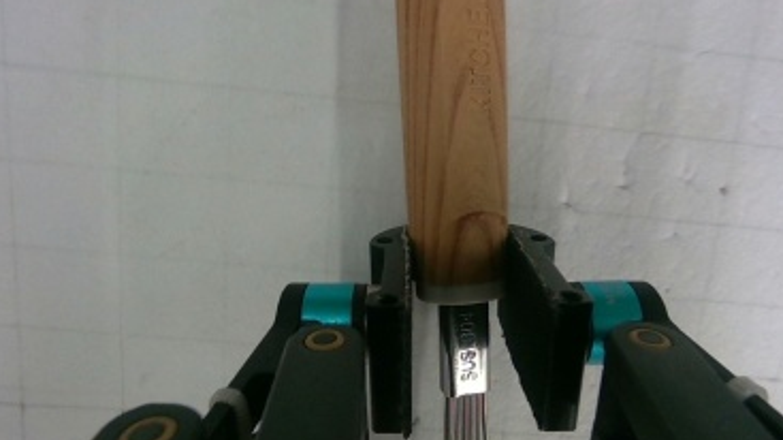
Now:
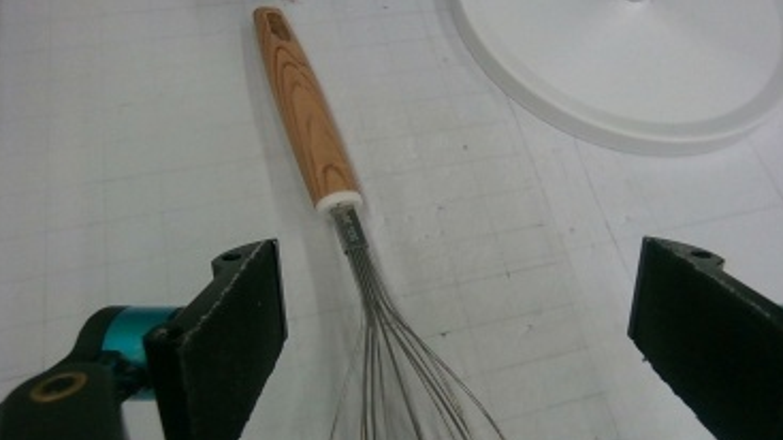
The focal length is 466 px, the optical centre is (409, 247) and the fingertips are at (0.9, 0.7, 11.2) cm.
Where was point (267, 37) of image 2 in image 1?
out of view
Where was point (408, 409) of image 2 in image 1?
out of view
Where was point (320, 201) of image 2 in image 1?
[433, 291]
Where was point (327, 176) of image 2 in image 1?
[462, 237]
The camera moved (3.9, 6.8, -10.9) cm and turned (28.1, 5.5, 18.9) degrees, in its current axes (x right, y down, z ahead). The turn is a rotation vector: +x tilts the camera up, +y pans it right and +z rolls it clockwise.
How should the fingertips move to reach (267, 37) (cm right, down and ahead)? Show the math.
Match in image 1: out of view, so can't triangulate
Depth ≈ 22.2 cm
Right of the camera = (x − centre x) × depth / focal length = (267 − 409) × 22.2 / 466 = -6.8 cm
Down from the camera = (y − centre y) × depth / focal length = (37 − 247) × 22.2 / 466 = -10.0 cm
Offset = (right, down, depth) − fingertips = (-6.8, -10.0, 22.2) − (0.9, 0.7, 11.2) = (-7.7, -10.7, 11.0) cm
Is that point where the fingertips would close? no
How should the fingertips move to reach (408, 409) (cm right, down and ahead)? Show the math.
Match in image 1: out of view, so can't triangulate
Depth ≈ 17.8 cm
Right of the camera = (x − centre x) × depth / focal length = (408 − 409) × 17.8 / 466 = 0.0 cm
Down from the camera = (y − centre y) × depth / focal length = (409 − 247) × 17.8 / 466 = 6.2 cm
Offset = (right, down, depth) − fingertips = (0.0, 6.2, 17.8) − (0.9, 0.7, 11.2) = (-0.9, 5.5, 6.6) cm
Is that point where the fingertips would close? no
